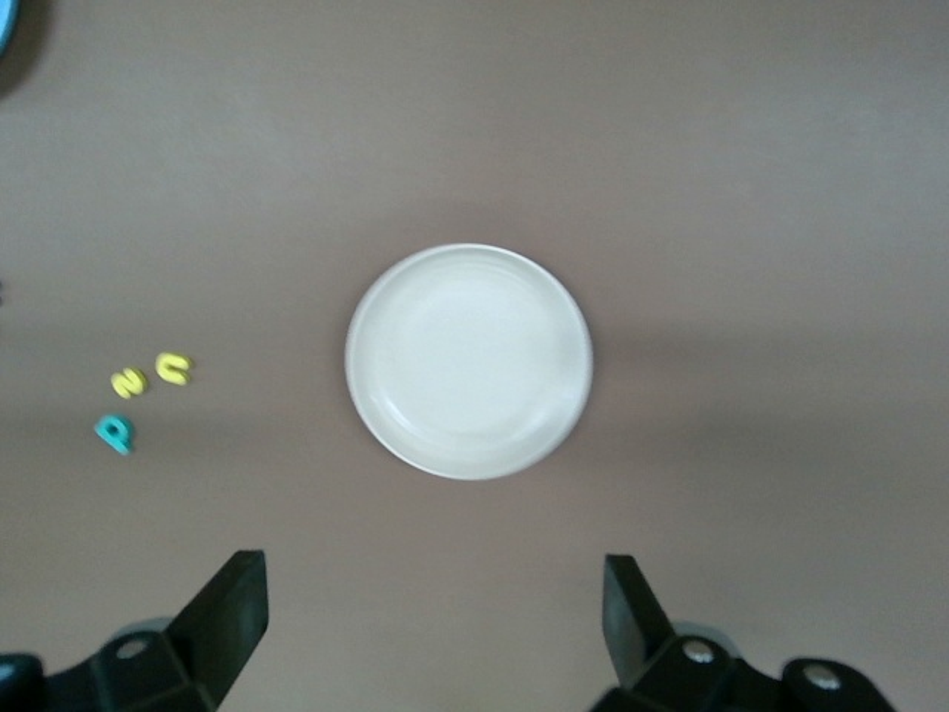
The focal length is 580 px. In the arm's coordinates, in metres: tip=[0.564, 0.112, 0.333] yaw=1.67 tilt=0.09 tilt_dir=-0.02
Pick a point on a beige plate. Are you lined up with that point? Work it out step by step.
Beige plate: pixel (470, 361)
Where the gripper would land: (465, 348)
Gap right in the image ≈ 0.004 m
Gap up in the image ≈ -0.011 m
Image right, in the arm's axes = (cos(yaw), sin(yaw)) = (cos(1.67), sin(1.67)) = (-0.099, 0.995)
Image up, in the arm's axes = (-sin(yaw), cos(yaw)) = (-0.995, -0.099)
Move = gap right × image right + gap up × image up = 0.004 × (-0.099, 0.995) + (-0.011) × (-0.995, -0.099) = (0.011, 0.005) m
Goal = tip + move = (0.564, 0.112) + (0.011, 0.005) = (0.575, 0.117) m
Distance to move = √(0.011² + 0.005²) = 0.012 m
Lined up (within 0.02 m)? 0.012 < 0.02, so yes
